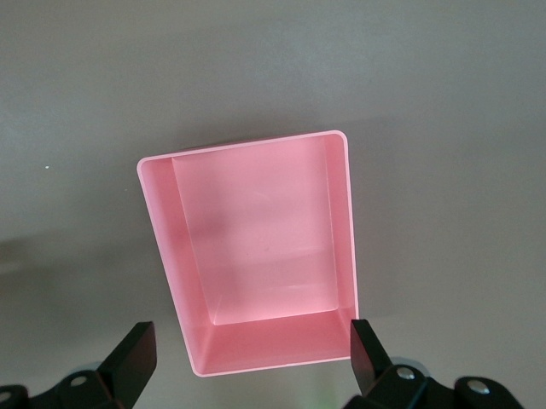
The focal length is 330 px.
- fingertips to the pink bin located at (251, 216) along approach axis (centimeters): 33.8
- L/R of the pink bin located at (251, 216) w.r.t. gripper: left
